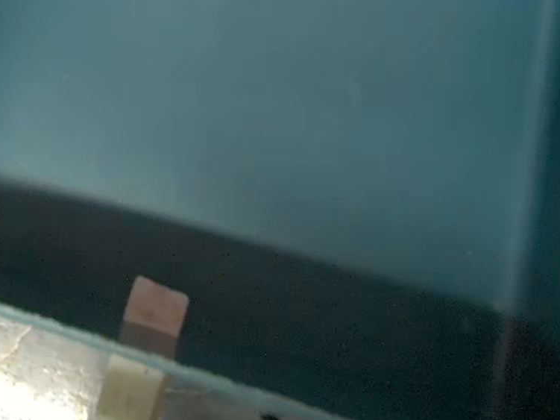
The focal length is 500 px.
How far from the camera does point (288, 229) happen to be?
0.15 meters

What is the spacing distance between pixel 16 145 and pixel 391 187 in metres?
0.11

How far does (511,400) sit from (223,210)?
8.3cm

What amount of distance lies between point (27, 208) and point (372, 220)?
10.2cm

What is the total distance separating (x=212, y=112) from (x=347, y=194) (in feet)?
0.15

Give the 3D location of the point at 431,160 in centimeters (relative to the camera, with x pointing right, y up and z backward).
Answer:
(3.9, 1.4, -16.1)

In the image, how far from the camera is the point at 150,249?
0.15 m

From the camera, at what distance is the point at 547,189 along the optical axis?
161mm

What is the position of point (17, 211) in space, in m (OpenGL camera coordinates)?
(-0.081, -0.001, -0.142)

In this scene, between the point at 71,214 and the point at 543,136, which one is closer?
the point at 71,214

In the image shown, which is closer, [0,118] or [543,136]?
[0,118]

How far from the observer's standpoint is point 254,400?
0.09m

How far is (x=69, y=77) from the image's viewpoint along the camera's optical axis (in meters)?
0.15

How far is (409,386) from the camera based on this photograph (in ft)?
0.51

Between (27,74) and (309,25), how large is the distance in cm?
9.0

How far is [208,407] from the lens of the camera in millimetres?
148

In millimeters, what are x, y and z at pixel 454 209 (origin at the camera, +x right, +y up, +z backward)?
(44, 1, -161)

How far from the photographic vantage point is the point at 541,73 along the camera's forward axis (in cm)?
16.8

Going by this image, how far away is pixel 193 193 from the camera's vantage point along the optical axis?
0.15 meters

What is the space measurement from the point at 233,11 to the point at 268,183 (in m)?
0.05
